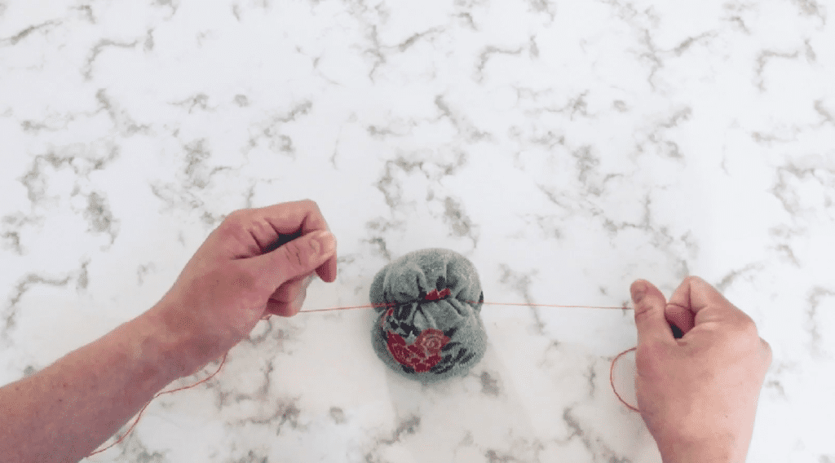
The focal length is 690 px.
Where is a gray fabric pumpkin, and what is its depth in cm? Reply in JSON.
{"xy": [428, 315], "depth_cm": 46.0}
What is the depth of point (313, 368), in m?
0.522
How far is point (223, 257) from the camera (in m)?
0.429
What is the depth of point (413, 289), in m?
0.465
